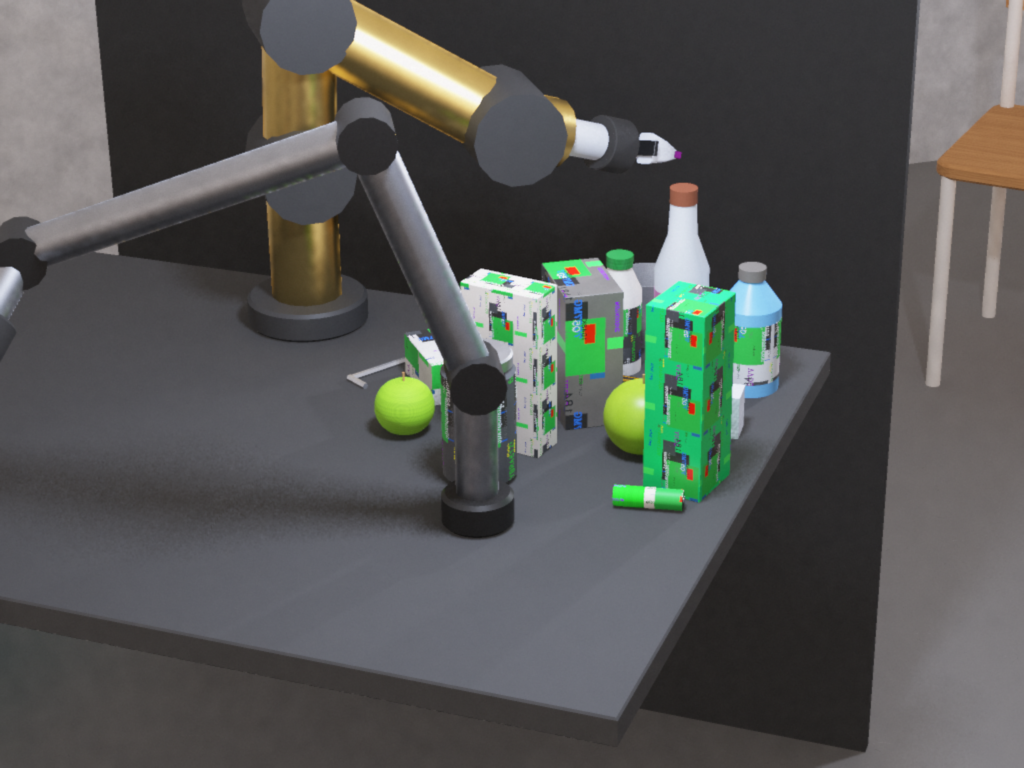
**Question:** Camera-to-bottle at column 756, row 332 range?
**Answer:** ~2.38 meters

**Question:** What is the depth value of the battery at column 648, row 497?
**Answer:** ~2.17 meters

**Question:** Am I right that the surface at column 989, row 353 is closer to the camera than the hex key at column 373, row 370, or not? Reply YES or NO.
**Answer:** NO

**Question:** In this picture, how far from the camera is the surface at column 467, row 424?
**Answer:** ~2.10 meters

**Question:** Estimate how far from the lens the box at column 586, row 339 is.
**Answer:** ~2.31 meters

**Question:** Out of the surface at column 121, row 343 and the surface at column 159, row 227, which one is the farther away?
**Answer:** the surface at column 121, row 343

